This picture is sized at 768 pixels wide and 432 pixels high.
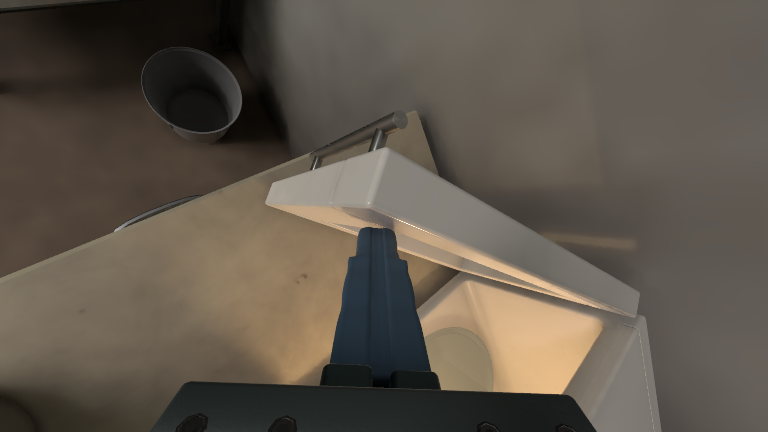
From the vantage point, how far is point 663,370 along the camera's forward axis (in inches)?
14.94

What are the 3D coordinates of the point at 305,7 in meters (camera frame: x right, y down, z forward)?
(-0.177, -0.470, 0.623)

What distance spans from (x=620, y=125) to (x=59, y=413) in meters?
0.617

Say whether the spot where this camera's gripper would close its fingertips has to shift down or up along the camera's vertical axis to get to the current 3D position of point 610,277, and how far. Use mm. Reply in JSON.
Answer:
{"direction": "down", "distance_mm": 41}

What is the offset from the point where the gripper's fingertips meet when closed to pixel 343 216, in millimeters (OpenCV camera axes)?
(-22, -14, 12)

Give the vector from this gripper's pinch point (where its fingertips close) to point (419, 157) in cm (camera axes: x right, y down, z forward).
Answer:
(6.5, -11.4, 30.1)

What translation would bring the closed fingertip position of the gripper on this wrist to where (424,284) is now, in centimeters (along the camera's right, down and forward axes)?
(7.6, 10.6, 31.8)

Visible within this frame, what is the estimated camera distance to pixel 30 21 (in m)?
0.804

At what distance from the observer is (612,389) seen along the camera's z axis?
0.259 m

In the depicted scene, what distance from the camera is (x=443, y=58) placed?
0.415m

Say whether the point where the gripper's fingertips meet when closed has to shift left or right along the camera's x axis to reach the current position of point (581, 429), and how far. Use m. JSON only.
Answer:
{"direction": "right", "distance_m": 0.042}

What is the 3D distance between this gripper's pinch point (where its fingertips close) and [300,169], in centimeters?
23.5

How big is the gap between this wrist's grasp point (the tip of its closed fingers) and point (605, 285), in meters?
0.220

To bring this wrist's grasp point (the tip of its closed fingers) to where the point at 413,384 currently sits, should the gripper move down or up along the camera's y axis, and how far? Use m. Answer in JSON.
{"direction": "down", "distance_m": 0.027}

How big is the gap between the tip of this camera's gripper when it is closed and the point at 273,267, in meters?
0.233

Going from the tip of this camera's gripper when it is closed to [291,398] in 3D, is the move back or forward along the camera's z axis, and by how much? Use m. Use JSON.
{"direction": "back", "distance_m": 0.114}

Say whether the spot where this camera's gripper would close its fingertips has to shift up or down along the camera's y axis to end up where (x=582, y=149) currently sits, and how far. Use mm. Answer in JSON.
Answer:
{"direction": "up", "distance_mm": 94}

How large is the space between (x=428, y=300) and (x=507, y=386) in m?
0.263

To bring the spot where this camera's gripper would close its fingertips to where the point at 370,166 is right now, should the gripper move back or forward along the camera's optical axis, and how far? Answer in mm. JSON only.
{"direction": "back", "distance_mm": 44}

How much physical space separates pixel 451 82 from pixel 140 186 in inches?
42.52
